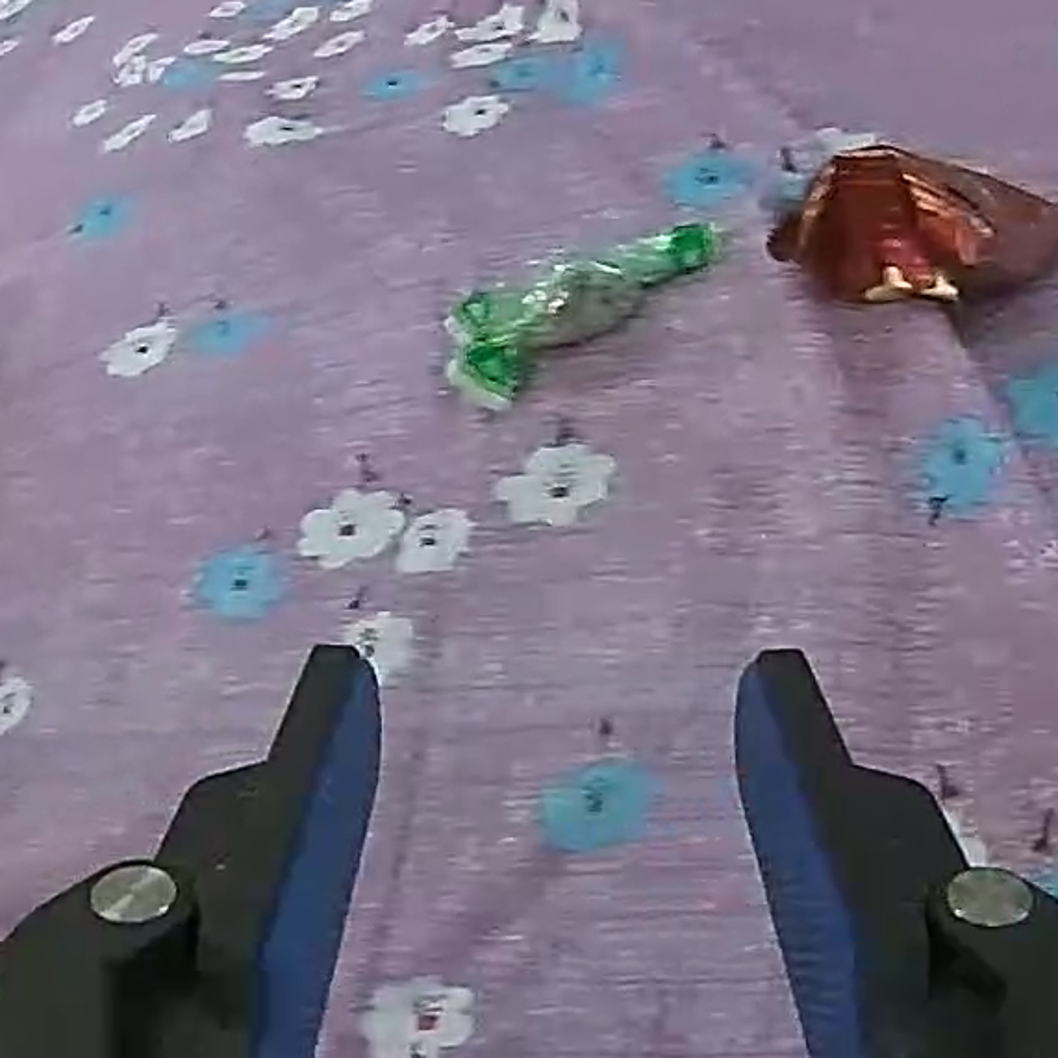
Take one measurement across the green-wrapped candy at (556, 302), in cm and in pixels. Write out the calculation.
Actual span ≈ 6.8 cm
Opposite edges: (450, 374), (670, 226)
Span in the image = √((670 - 450)² + (374 - 226)²) = 265 px
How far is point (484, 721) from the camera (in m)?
0.210
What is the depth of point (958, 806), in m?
0.168
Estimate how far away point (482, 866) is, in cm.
19.0
